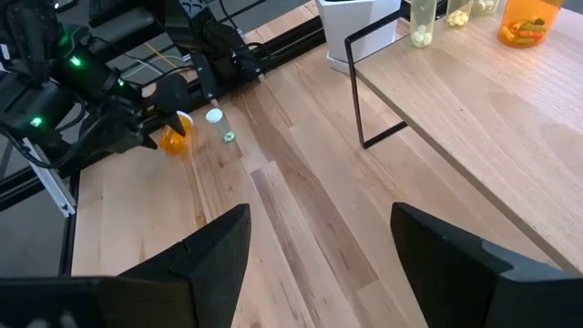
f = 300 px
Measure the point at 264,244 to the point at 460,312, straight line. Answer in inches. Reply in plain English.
distance from the point at 264,244 to the point at 460,312 is roughly 13.4in
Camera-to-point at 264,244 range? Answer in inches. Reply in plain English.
Looking through the camera, the point at 264,244 is about 15.4in away.
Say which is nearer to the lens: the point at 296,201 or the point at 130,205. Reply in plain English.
Between the point at 296,201 and the point at 130,205, the one closer to the camera is the point at 296,201.
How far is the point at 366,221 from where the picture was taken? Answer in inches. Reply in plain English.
By my estimate, the point at 366,221 is 14.6in from the camera.
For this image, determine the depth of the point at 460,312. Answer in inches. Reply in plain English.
The point at 460,312 appears at a camera distance of 2.7in.
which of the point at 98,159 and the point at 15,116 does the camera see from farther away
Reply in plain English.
Measured from the camera, the farther of the point at 98,159 and the point at 15,116 is the point at 98,159.
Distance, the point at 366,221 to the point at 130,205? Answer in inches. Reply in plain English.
A straight line from the point at 366,221 to the point at 130,205 would be 15.3in long.
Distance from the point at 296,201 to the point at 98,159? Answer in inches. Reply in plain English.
The distance from the point at 98,159 to the point at 296,201 is 17.2in.
